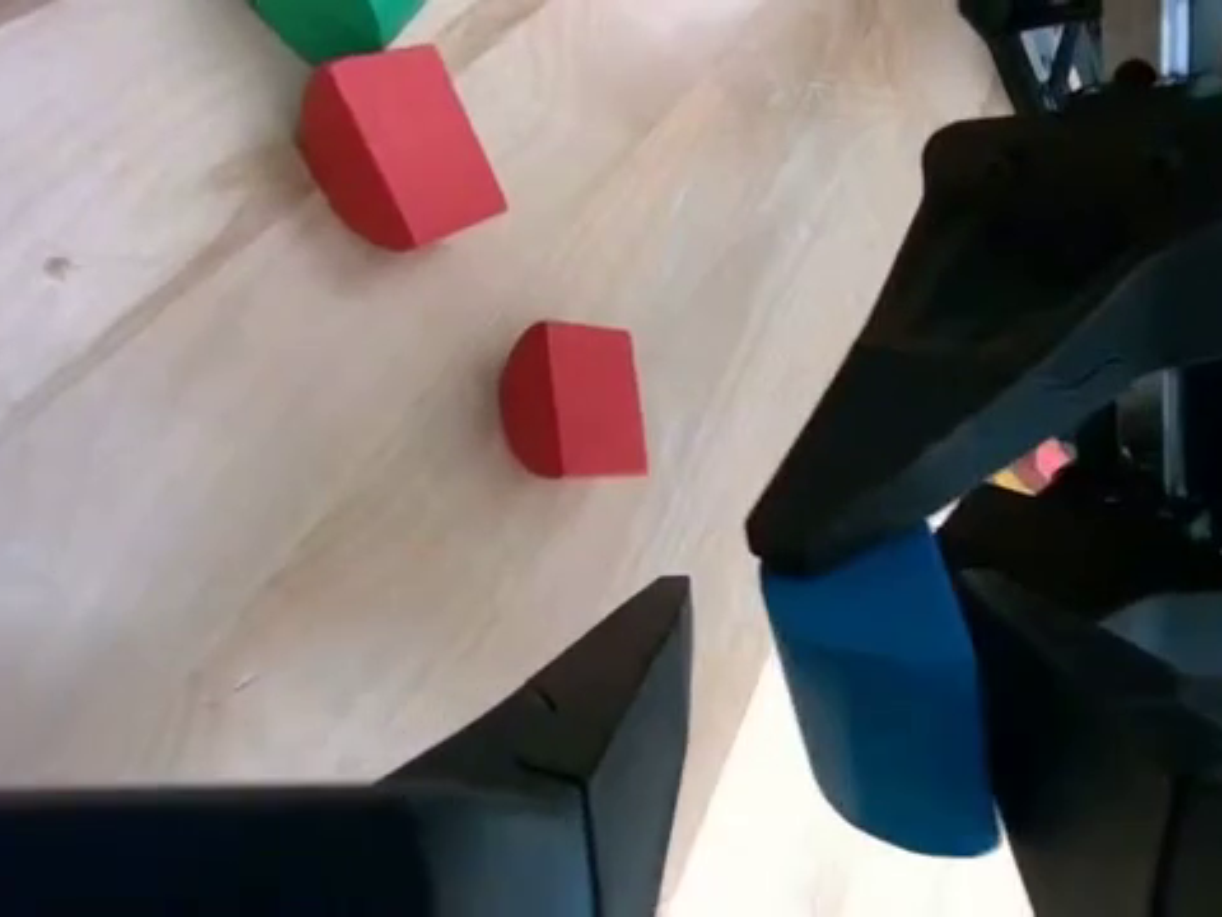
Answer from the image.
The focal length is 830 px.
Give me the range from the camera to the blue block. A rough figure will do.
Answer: I'd say 9 cm.
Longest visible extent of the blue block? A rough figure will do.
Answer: That's around 3 cm.
